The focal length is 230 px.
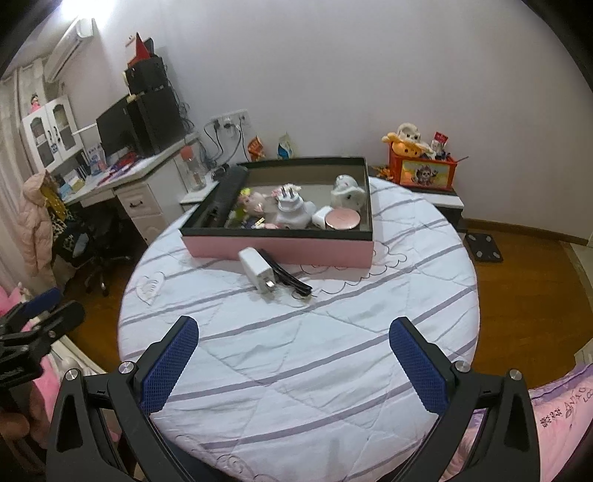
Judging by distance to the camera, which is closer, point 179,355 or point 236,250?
point 179,355

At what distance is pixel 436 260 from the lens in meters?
0.269

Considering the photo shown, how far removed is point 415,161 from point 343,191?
0.792 meters

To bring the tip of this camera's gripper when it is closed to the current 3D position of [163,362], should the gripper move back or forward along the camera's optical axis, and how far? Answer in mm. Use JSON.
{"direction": "back", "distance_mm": 57}

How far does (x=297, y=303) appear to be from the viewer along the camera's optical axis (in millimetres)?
263

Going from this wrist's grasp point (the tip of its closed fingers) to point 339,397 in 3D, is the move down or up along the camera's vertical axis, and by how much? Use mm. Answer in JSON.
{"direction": "down", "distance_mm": 94}

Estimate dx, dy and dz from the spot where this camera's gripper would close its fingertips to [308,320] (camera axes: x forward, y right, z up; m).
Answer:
(0.116, 0.016, -0.036)

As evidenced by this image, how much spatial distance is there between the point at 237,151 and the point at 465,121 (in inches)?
53.34

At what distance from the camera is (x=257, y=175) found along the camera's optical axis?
0.475 meters

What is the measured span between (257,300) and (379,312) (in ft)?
0.478

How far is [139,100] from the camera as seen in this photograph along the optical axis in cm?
76.1

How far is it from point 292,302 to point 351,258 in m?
0.091

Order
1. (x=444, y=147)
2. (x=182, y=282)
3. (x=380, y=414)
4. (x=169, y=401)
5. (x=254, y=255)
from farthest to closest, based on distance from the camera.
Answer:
1. (x=444, y=147)
2. (x=182, y=282)
3. (x=254, y=255)
4. (x=169, y=401)
5. (x=380, y=414)

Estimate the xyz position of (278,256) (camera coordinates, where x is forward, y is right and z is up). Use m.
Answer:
(0.305, -0.018, -0.003)

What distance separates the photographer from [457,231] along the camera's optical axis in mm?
897

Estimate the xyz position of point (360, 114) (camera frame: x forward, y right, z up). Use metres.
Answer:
(0.984, 0.352, 0.720)

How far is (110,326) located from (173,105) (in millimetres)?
1474

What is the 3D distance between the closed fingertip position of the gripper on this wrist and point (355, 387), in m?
0.116

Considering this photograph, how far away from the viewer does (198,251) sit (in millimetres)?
339

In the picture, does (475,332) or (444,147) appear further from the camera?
(444,147)

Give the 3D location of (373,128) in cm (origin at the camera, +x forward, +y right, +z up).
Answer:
(101.8, 42.3, 66.4)

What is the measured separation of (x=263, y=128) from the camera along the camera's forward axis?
45.09 inches

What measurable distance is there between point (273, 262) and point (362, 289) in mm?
117

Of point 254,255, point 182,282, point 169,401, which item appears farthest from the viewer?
point 182,282

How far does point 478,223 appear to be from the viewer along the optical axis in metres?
1.196

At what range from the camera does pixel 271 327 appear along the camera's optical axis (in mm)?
245

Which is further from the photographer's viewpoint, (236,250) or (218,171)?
(218,171)
